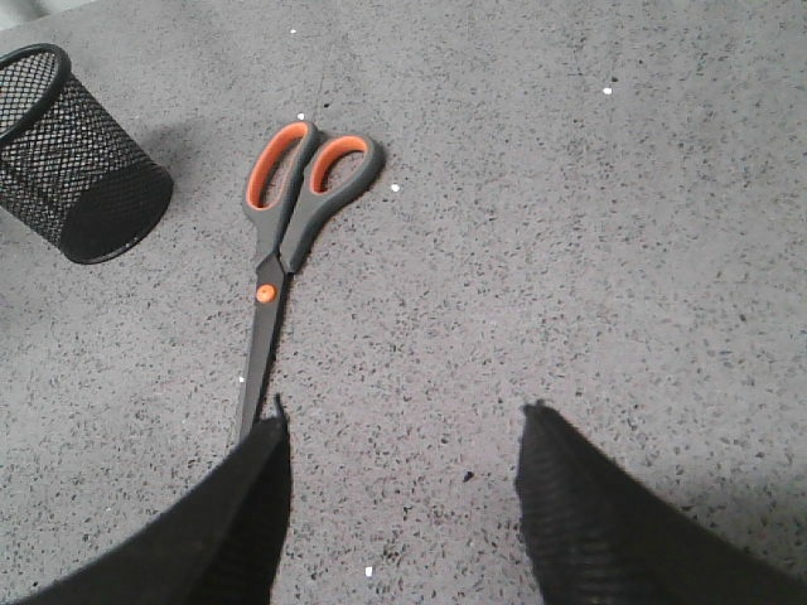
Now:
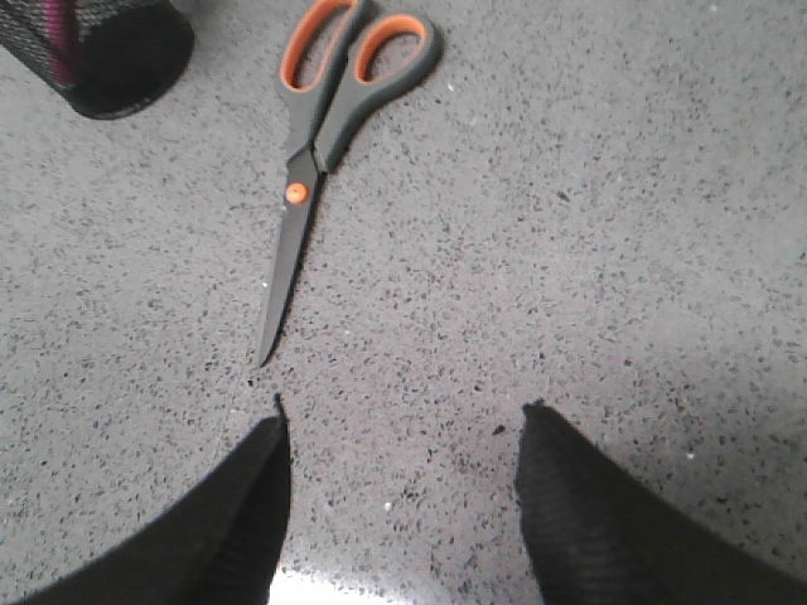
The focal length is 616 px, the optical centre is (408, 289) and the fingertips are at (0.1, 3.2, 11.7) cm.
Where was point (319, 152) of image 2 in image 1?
[284, 256]
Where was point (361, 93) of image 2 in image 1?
[317, 202]
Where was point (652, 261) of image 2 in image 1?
[587, 301]
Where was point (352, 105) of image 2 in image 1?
[310, 213]
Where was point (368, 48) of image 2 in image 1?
[321, 166]
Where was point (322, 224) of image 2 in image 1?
[291, 318]
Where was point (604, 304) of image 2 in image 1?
[550, 345]
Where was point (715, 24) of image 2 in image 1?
[610, 102]
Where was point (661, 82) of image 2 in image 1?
[572, 155]
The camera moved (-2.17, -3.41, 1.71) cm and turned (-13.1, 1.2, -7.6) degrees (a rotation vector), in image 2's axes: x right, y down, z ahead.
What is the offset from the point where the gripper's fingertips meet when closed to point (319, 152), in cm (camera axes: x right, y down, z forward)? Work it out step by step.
Same point in image 1: (284, 256)
Lens distortion: small
With the camera's turn undone = (284, 256) rotated by (13.1, -1.2, 7.6) degrees = (280, 92)
Shift in y = 92 - 152 = -60 px
Pixels from centre = 92 - 289 = -197 px
Depth = (focal length * move down - pixels from centre * move ahead) / shift = (616 * (-3.41) - (-197) * 1.71) / (-60) = (-2100.56 - (-336.87)) / (-60) = -1763.69 / (-60) = 29.4 cm
Right of the camera = (x - centre x) * depth / focal length = (319 - 408) * 29.4 / 616 = -4.2 cm
Down from the camera = (y - centre y) * depth / focal length = (152 - 289) * 29.4 / 616 = -6.5 cm
From the fingertips = (right, down, depth) - fingertips = (-4.2, -6.5, 29.4) - (0.1, 3.2, 11.7) = (-4.3, -9.7, 17.7) cm
If I closed now, would that point be between the fingertips? no
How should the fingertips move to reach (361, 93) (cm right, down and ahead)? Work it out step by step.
Same point in image 1: (317, 202)
Lens distortion: small
With the camera's turn undone = (317, 202) rotated by (13.1, -1.2, 7.6) degrees = (320, 37)
Shift in y = 37 - 93 = -56 px
Pixels from centre = 37 - 289 = -252 px
Depth = (focal length * move down - pixels from centre * move ahead) / shift = (616 * (-3.41) - (-252) * 1.71) / (-56) = (-2100.56 - (-430.92)) / (-56) = -1669.64 / (-56) = 29.8 cm
Right of the camera = (x - centre x) * depth / focal length = (361 - 408) * 29.8 / 616 = -2.3 cm
Down from the camera = (y - centre y) * depth / focal length = (93 - 289) * 29.8 / 616 = -9.5 cm
From the fingertips = (right, down, depth) - fingertips = (-2.3, -9.5, 29.8) - (0.1, 3.2, 11.7) = (-2.4, -12.7, 18.1) cm
If I closed now, would that point be between the fingertips? no
